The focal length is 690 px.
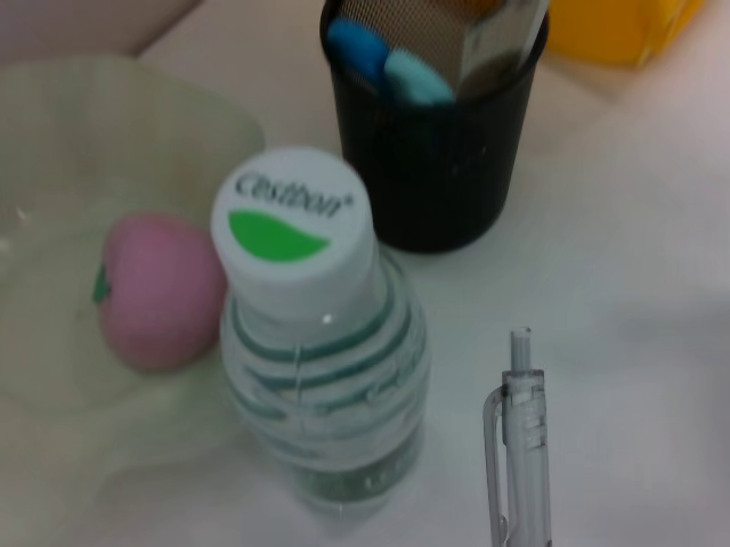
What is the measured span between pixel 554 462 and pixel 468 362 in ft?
0.176

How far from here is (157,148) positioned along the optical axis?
1.077 feet

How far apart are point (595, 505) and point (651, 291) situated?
0.329 ft

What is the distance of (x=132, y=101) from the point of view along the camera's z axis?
0.322 meters

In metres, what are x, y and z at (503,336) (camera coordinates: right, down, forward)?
(0.066, 0.027, 0.311)

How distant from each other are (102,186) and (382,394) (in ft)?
0.744

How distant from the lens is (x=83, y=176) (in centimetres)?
34.7

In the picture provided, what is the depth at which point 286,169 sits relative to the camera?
0.477 ft

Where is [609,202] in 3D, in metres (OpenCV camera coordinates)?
(0.122, -0.036, 0.338)

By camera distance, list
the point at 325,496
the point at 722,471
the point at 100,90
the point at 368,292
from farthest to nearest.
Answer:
1. the point at 100,90
2. the point at 722,471
3. the point at 325,496
4. the point at 368,292

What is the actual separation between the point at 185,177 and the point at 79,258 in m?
0.067

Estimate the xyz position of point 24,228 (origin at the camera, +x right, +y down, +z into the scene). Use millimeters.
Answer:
(-165, -24, 347)

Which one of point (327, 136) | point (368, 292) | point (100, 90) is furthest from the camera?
point (327, 136)

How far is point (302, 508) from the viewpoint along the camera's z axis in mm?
284

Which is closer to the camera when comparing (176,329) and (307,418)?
(307,418)

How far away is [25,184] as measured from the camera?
34.2 centimetres

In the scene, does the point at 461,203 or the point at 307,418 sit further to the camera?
the point at 461,203

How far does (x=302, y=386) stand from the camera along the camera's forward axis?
0.172 metres

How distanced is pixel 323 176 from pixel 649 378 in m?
0.212

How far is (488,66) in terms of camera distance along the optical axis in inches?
10.33

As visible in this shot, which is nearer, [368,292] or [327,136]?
[368,292]

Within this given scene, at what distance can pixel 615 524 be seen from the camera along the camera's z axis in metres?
0.273

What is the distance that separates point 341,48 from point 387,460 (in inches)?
5.72
